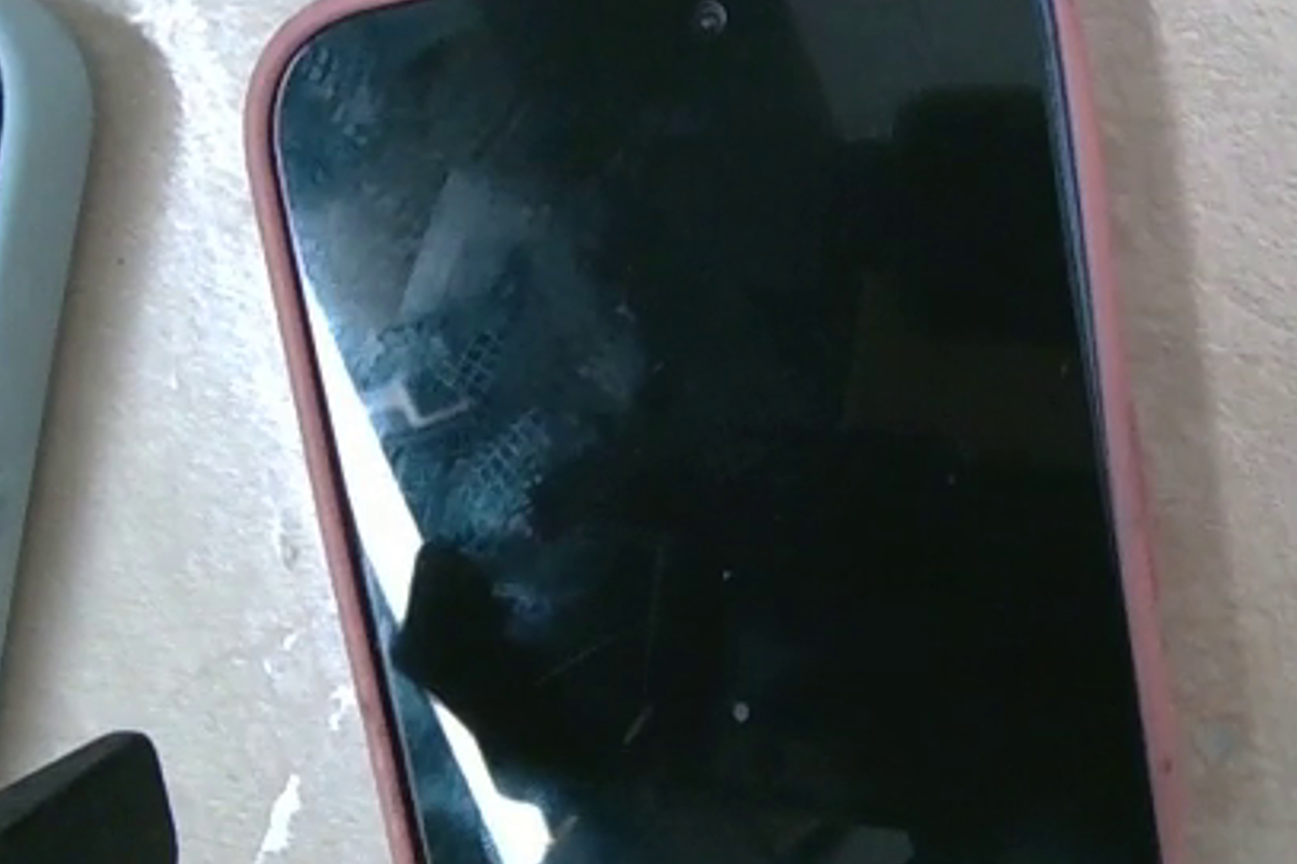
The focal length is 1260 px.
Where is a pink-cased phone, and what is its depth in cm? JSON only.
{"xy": [744, 492], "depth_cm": 11.7}
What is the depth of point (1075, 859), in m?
0.116
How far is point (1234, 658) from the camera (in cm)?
11.8
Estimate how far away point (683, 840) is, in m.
0.122
